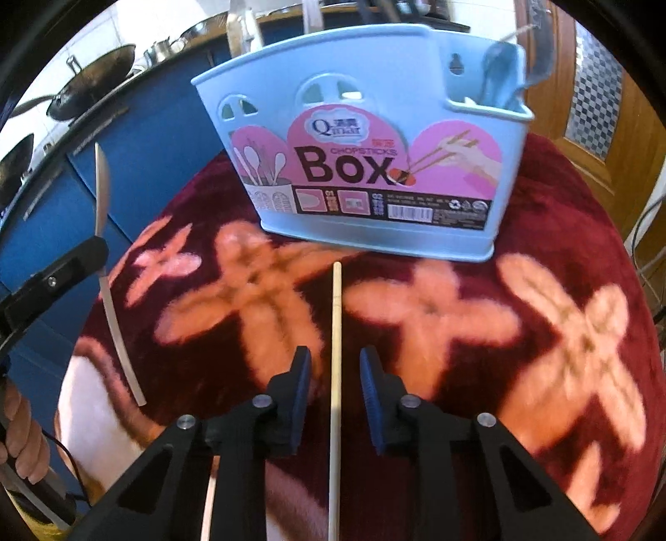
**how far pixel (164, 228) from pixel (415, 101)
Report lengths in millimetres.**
287

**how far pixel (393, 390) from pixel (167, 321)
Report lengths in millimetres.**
168

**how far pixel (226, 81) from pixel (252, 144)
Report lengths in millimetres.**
46

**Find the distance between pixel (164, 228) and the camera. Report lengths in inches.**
9.8

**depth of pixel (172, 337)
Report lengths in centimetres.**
15.5

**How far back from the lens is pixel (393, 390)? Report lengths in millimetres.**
88

